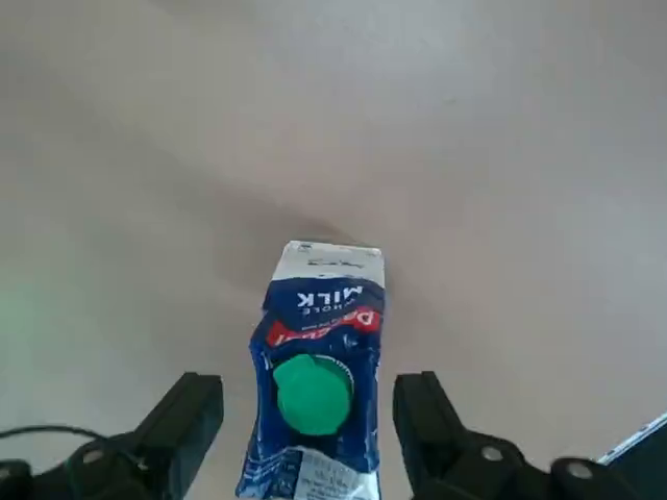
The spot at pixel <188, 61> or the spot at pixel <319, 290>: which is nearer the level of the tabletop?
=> spot at pixel <188, 61>
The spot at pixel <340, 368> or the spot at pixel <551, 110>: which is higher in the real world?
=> spot at pixel <340, 368>
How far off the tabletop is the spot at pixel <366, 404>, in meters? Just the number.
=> 0.19
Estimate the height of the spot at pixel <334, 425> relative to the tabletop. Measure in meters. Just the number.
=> 0.19
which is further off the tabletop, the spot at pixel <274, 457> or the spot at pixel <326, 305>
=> spot at pixel <274, 457>
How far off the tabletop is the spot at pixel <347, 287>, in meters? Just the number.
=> 0.12
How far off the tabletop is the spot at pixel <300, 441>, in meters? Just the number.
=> 0.19
